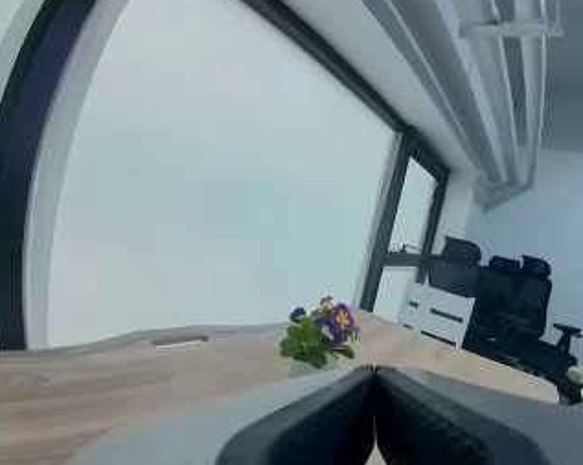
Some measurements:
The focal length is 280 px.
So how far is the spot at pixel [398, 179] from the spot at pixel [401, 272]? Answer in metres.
0.81 meters.
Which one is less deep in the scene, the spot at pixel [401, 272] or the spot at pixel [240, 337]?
The spot at pixel [240, 337].
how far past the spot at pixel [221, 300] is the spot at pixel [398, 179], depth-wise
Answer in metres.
0.55 meters.
